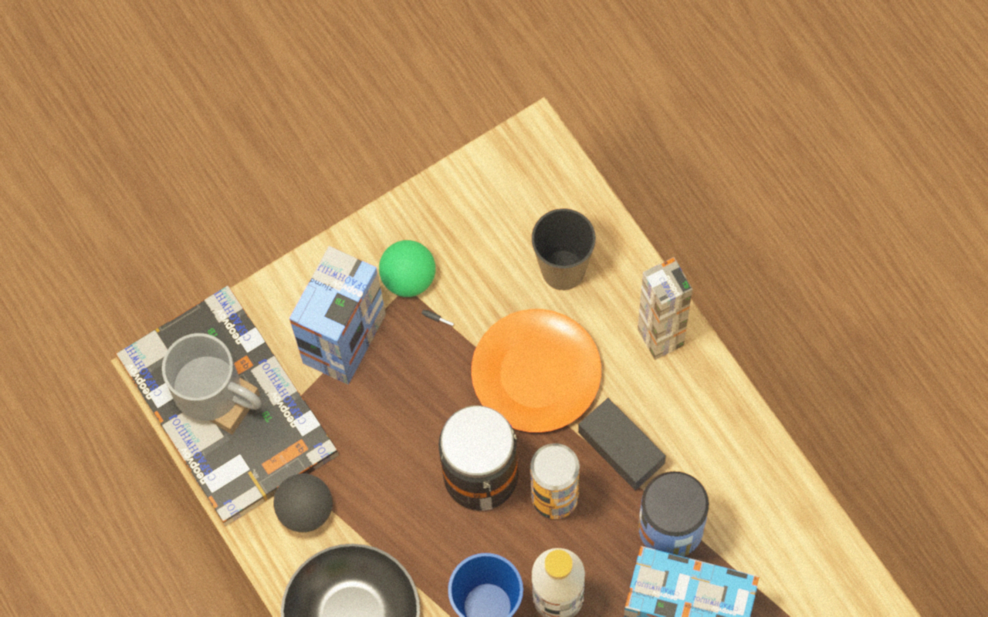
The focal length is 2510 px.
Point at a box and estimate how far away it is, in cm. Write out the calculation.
Position in the image: (621, 443)
Endpoints: (590, 412), (652, 474)
Apparent size = sqrt((652 - 590)**2 + (474 - 412)**2) = 88 px
True size ~ 10.0 cm
Distance = focal length * true size / apparent size = 2510 * 10.0 / 88 = 285.2 cm
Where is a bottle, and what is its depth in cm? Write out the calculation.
Position in the image: (558, 583)
Endpoints: (532, 582), (583, 582)
Apparent size = 583 - 532 = 51 px
True size ~ 5.5 cm
Distance = focal length * true size / apparent size = 2510 * 5.5 / 51 = 270.7 cm
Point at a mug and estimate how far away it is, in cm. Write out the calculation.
Position in the image: (204, 378)
Endpoints: (178, 339), (225, 413)
Apparent size = sqrt((225 - 178)**2 + (413 - 339)**2) = 88 px
True size ~ 10.0 cm
Distance = focal length * true size / apparent size = 2510 * 10.0 / 88 = 285.2 cm
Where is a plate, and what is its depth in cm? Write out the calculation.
Position in the image: (536, 369)
Endpoints: (486, 331), (588, 407)
Apparent size = sqrt((588 - 486)**2 + (407 - 331)**2) = 127 px
True size ~ 14.8 cm
Distance = focal length * true size / apparent size = 2510 * 14.8 / 127 = 292.5 cm
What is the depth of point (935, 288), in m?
3.61
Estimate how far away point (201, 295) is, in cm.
363.3
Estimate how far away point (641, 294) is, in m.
2.80
